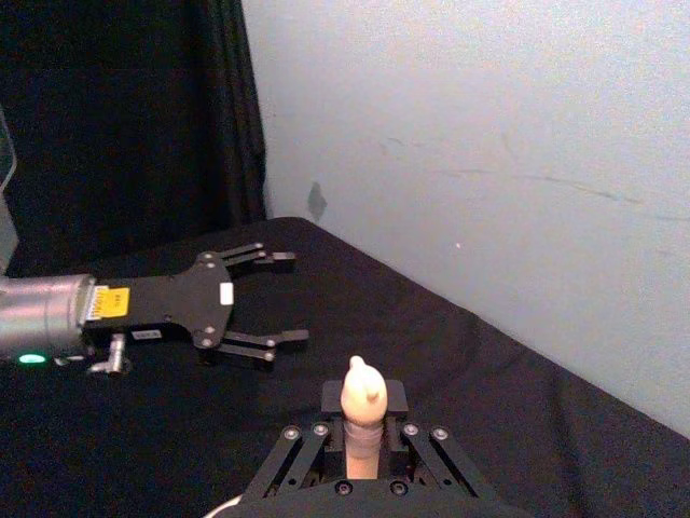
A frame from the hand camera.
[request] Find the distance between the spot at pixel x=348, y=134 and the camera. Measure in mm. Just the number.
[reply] 624
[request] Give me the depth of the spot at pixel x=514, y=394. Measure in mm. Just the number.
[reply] 385
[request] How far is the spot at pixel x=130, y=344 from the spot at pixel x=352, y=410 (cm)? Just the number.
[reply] 21.6
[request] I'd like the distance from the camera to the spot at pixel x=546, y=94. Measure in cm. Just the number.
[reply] 36.2
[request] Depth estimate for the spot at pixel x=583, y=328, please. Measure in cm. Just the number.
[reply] 39.4
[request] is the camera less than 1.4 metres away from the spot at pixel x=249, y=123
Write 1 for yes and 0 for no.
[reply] 1
